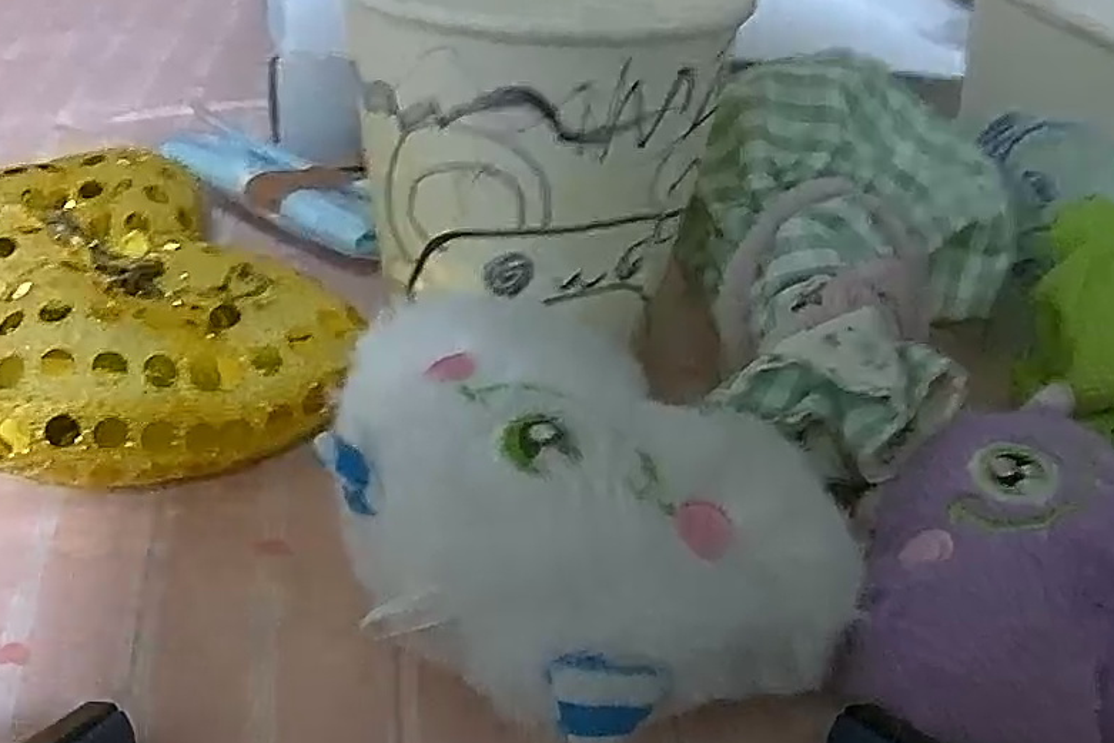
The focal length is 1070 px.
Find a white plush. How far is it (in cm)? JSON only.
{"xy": [602, 555], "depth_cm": 14.0}
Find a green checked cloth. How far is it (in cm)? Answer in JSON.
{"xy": [839, 370], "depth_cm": 17.1}
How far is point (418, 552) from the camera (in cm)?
14.3
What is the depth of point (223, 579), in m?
0.18
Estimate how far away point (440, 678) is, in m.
0.17
